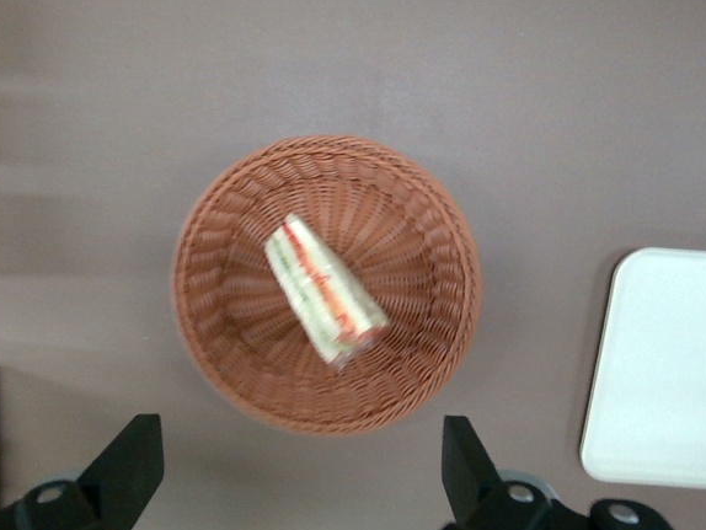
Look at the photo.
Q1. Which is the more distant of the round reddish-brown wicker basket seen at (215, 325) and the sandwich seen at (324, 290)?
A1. round reddish-brown wicker basket

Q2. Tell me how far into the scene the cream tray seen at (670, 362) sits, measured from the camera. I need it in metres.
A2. 0.522

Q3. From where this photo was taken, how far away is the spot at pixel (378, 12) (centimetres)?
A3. 45.6

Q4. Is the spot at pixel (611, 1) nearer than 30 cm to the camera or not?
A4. no

